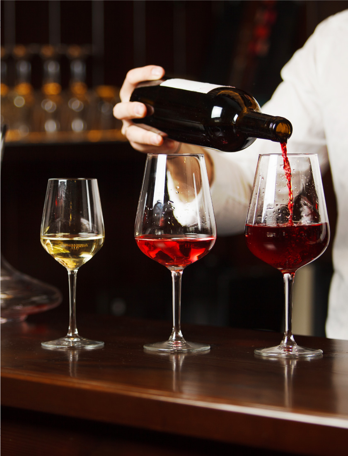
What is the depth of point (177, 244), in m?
1.186
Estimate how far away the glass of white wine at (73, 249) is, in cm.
123.2
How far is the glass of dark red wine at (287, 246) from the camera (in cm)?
116.3
